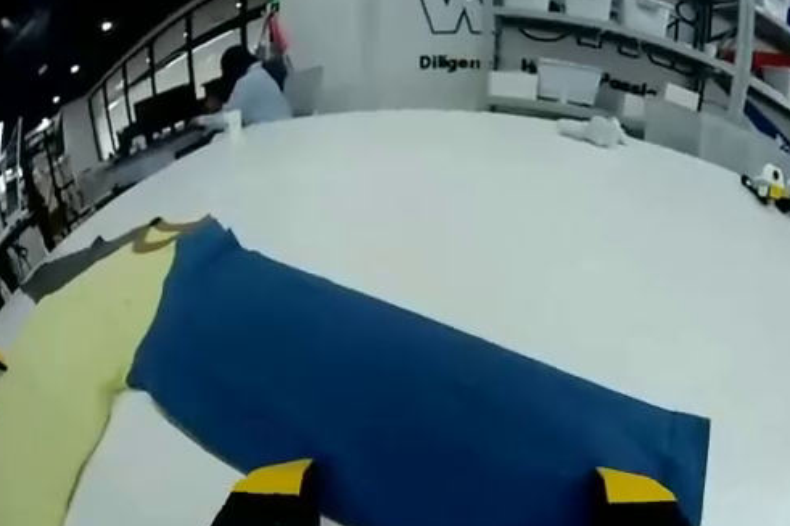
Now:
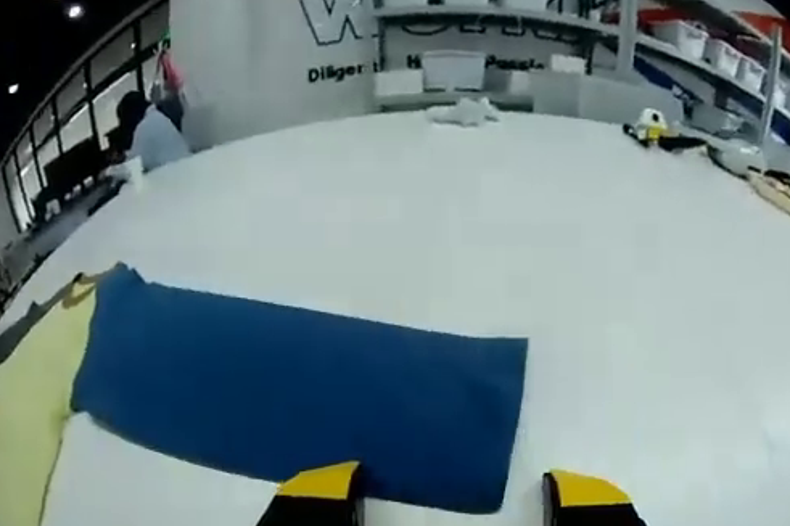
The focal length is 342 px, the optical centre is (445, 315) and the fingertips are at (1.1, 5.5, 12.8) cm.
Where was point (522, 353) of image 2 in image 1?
[706, 431]
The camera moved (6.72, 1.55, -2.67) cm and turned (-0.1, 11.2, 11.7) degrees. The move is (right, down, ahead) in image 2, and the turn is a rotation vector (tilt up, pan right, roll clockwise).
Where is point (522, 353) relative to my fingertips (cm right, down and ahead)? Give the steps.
Same point in image 1: (706, 431)
Lens distortion: too large to triangulate
Depth by eye ≈ 16.9 cm
Right of the camera = (x - centre x) * depth / focal length = (522 - 445) * 16.9 / 342 = 3.8 cm
Down from the camera = (y - centre y) * depth / focal length = (353 - 315) * 16.9 / 342 = 1.9 cm
Offset = (right, down, depth) - fingertips = (3.8, 1.9, 16.9) - (1.1, 5.5, 12.8) = (2.7, -3.6, 4.1) cm
Would closing now pinch that exact spot? no
